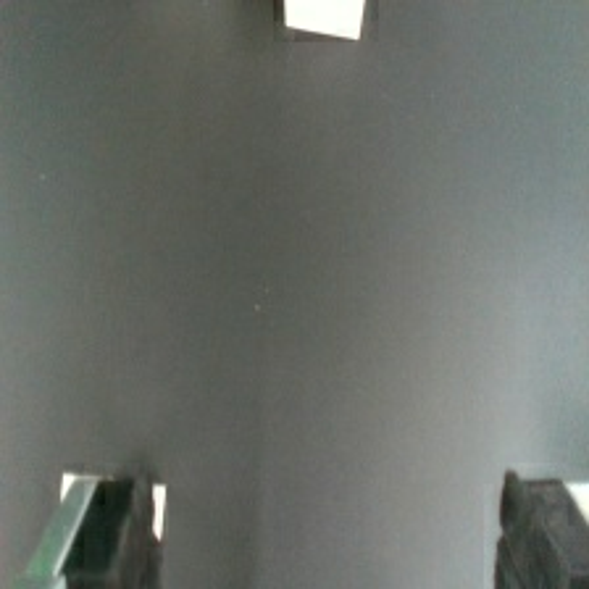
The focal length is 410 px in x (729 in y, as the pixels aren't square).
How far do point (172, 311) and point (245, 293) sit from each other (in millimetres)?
28

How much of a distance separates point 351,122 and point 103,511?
0.125m

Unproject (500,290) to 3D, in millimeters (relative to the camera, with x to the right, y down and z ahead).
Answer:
(76, 0, 158)

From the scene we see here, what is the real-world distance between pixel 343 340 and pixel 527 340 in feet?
0.224

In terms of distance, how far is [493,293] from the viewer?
15.8 cm

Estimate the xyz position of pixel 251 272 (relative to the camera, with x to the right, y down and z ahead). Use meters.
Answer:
(-0.018, -0.004, 0.158)

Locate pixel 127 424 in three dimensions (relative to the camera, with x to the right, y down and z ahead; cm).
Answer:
(-6.2, 2.7, 15.0)

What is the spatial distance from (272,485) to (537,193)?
12.0 cm

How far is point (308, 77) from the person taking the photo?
0.170 meters

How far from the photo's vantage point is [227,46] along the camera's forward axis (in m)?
0.172

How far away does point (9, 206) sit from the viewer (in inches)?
6.37

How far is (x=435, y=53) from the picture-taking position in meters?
0.171

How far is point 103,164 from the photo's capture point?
6.47 inches

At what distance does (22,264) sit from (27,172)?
0.070 feet

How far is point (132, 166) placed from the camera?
0.539 ft

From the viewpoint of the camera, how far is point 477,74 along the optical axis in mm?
170

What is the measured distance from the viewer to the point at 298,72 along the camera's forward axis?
0.558 feet

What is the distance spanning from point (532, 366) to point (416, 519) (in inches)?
2.13
